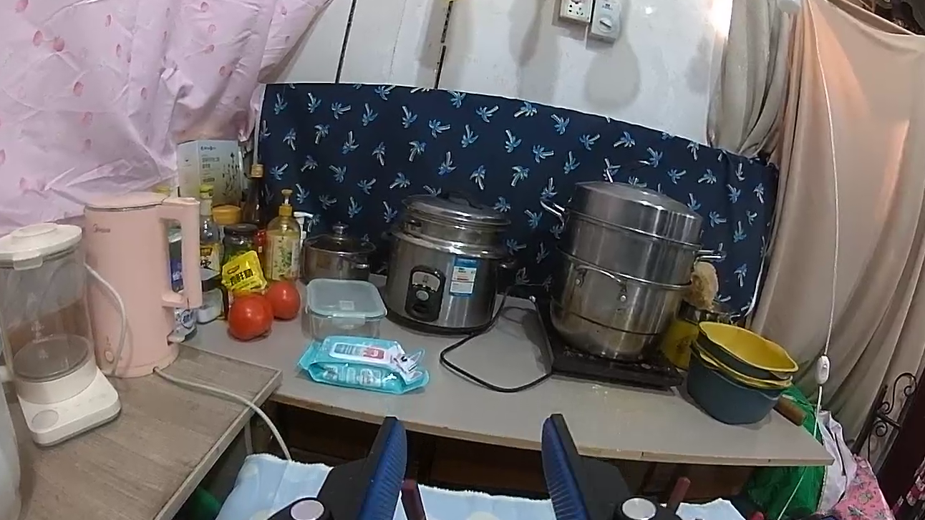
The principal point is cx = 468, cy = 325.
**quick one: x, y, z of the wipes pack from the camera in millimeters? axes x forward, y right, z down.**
(662, -171, 81)

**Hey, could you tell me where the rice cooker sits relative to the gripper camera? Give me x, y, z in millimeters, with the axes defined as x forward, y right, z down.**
(859, -48, -73)

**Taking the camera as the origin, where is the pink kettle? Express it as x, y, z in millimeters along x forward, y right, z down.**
(462, -448, -35)

